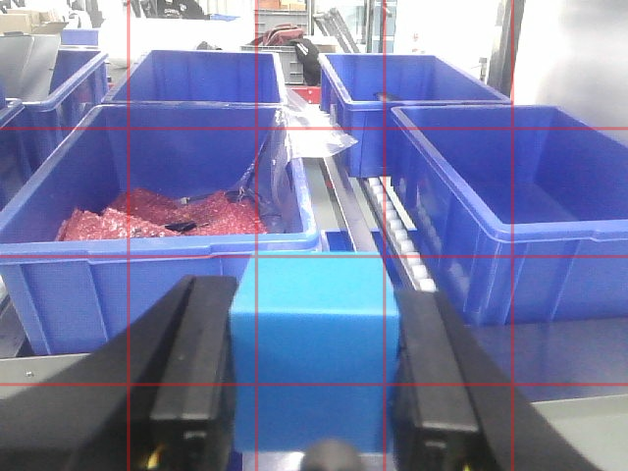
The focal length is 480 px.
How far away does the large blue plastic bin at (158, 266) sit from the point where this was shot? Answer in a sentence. The z-distance from the camera to the large blue plastic bin at (158, 266) is 513mm.
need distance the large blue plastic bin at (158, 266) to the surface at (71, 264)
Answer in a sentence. A string stretched from the large blue plastic bin at (158, 266) to the surface at (71, 264) would measure 85mm.
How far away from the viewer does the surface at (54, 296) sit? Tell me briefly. The surface at (54, 296) is at a depth of 520mm.
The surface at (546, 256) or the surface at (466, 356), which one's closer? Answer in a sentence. For the surface at (466, 356) versus the surface at (546, 256), closer to the camera is the surface at (466, 356).
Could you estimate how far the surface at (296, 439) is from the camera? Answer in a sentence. Along the camera's viewing axis, the surface at (296, 439) is 110mm out.
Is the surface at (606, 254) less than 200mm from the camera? no
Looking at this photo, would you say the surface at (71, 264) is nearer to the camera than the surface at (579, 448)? no
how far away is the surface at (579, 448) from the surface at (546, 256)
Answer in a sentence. The Euclidean distance from the surface at (546, 256) to the surface at (579, 448) measures 214mm.
